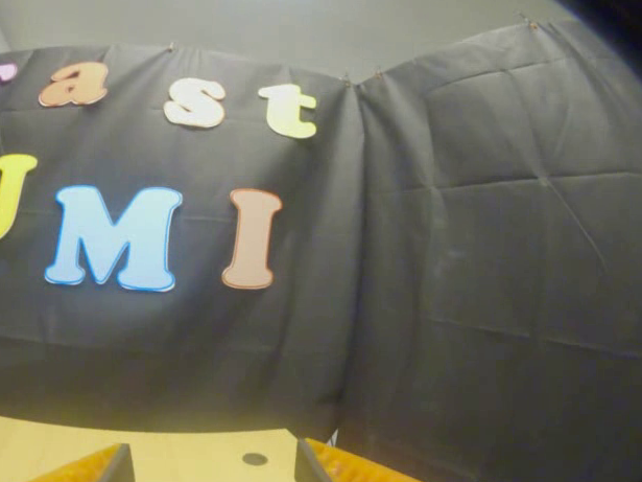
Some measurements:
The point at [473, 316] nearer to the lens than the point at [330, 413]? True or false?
True.
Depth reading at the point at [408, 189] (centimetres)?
About 98.1cm from the camera.
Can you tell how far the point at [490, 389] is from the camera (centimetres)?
It's about 67.8cm away.
